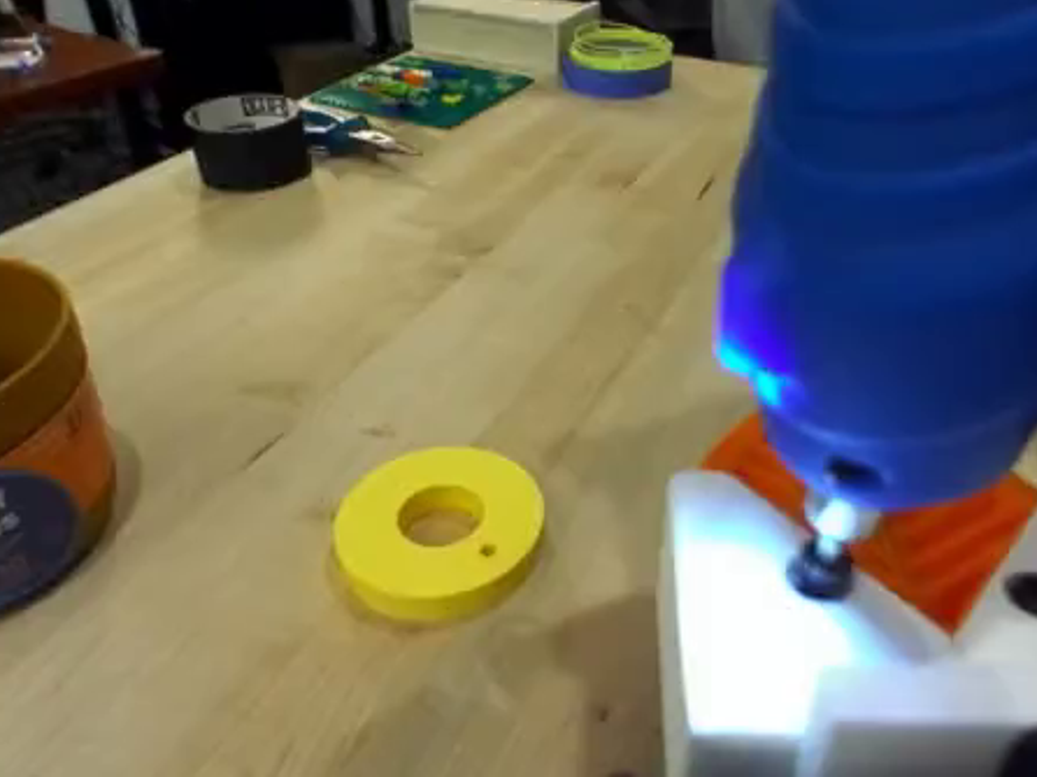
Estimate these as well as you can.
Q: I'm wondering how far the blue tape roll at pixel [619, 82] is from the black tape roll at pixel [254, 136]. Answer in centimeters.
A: Approximately 36.9 centimeters.
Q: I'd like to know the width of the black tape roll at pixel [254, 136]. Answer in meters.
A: Approximately 0.082 meters.
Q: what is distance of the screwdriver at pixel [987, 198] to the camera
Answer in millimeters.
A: Approximately 102 millimeters.
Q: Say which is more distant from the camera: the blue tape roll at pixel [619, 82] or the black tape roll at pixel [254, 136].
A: The blue tape roll.
